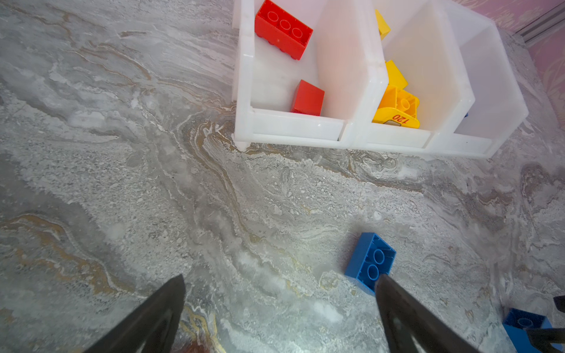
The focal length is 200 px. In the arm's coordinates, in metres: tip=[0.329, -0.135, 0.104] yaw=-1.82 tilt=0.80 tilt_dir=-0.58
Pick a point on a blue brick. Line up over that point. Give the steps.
Blue brick: pixel (373, 256)
Where the gripper would land: (245, 263)
Offset right in the image ≈ 0.123 m
Offset up in the image ≈ 0.002 m
Image right, in the arm's axes = (cos(yaw), sin(yaw)) = (cos(-1.82), sin(-1.82)) = (-0.247, -0.969)
Image up, in the arm's axes = (-sin(yaw), cos(yaw)) = (0.969, -0.247)
Move = offset right · image right + offset up · image up = 0.123 · (-0.247, -0.969) + 0.002 · (0.969, -0.247) = (-0.028, -0.120) m
Target = tip + move = (0.329, -0.135) + (-0.028, -0.120) = (0.301, -0.255) m
Length of the move = √((-0.028)² + (-0.120)²) = 0.123 m
Lined up to begin with (within 0.02 m)? 0.123 ≥ 0.02, so no
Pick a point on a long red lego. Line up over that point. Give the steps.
Long red lego: pixel (285, 32)
Where the gripper would land: (245, 263)
Offset right in the image ≈ 0.033 m
Offset up in the image ≈ 0.233 m
Image right, in the arm's axes = (cos(yaw), sin(yaw)) = (cos(-1.82), sin(-1.82)) = (-0.247, -0.969)
Image up, in the arm's axes = (-sin(yaw), cos(yaw)) = (0.969, -0.247)
Move = offset right · image right + offset up · image up = 0.033 · (-0.247, -0.969) + 0.233 · (0.969, -0.247) = (0.218, -0.090) m
Target = tip + move = (0.329, -0.135) + (0.218, -0.090) = (0.547, -0.225) m
Length of the move = √(0.218² + (-0.090)²) = 0.236 m
Lined up to begin with (within 0.02 m)? 0.236 ≥ 0.02, so no
